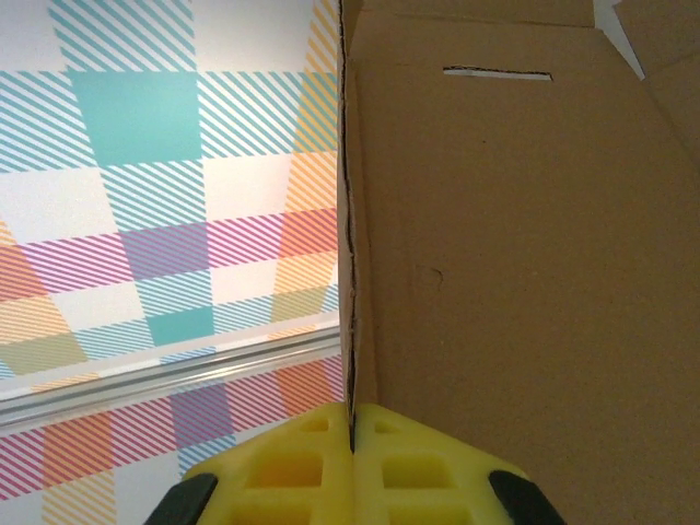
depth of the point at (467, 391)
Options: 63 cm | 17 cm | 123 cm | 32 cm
17 cm
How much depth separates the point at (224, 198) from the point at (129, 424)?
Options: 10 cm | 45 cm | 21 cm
21 cm
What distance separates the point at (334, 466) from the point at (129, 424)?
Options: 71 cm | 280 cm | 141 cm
71 cm
